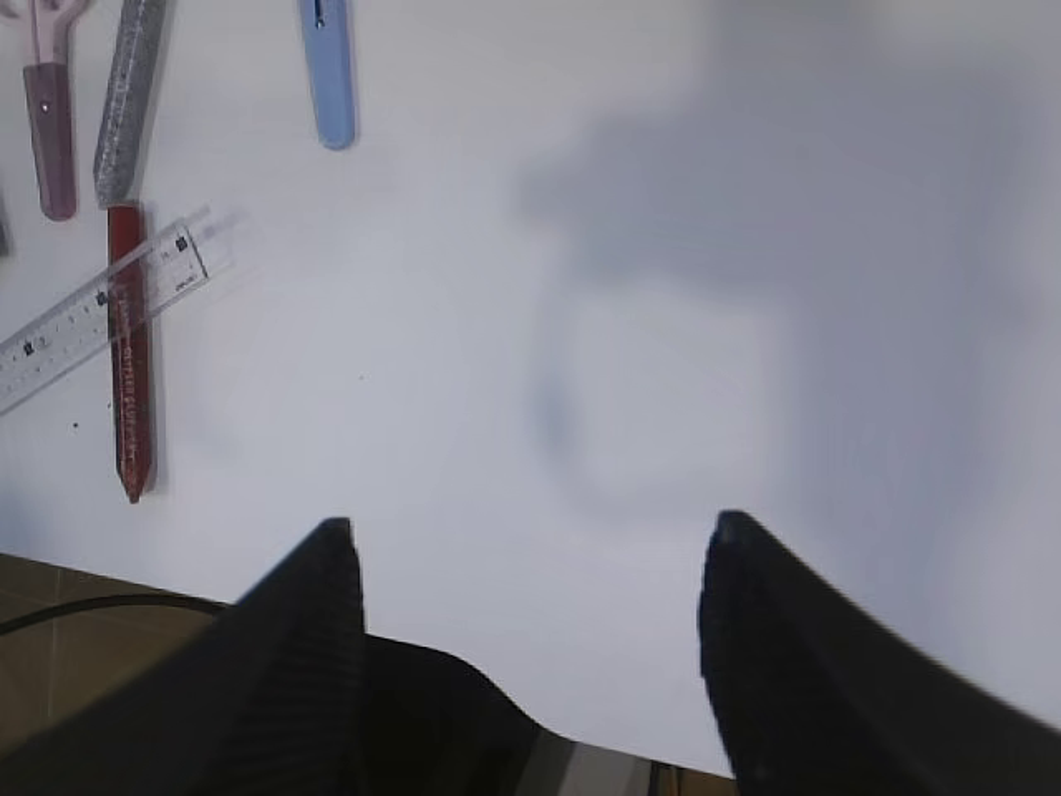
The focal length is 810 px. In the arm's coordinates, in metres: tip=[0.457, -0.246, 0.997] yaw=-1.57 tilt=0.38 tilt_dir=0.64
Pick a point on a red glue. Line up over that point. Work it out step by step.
Red glue: at (128, 345)
Going straight down, the gripper lands at: (637, 369)
Error right in the image ≈ -0.221 m
Error up in the image ≈ 0.005 m
Image right, in the arm's axes = (cos(yaw), sin(yaw)) = (cos(-1.57), sin(-1.57)) = (0.001, -1.000)
Image up, in the arm's axes = (-sin(yaw), cos(yaw)) = (1.000, 0.001)
Move = error right × image right + error up × image up = -0.221 × (0.001, -1.000) + 0.005 × (1.000, 0.001) = (0.005, 0.221) m
Goal = tip + move = (0.457, -0.246) + (0.005, 0.221) = (0.462, -0.025) m
Length of the move = √(0.005² + 0.221²) = 0.221 m
Already lined up (within 0.02 m)? 0.221 ≥ 0.02, so no
